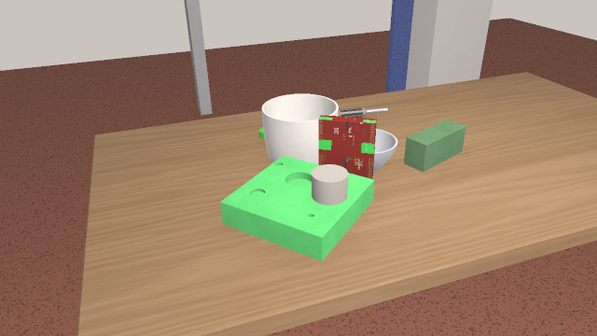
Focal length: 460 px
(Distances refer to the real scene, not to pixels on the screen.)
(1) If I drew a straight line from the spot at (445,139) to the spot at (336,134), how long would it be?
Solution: approx. 20 centimetres
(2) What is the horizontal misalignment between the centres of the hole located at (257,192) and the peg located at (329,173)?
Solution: approx. 10 centimetres
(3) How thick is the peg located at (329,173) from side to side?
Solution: approx. 5 centimetres
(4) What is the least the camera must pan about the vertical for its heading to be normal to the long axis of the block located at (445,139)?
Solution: approx. 39°
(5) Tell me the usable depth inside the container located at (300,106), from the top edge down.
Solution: approx. 8 centimetres
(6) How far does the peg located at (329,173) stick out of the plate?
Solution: approx. 3 centimetres
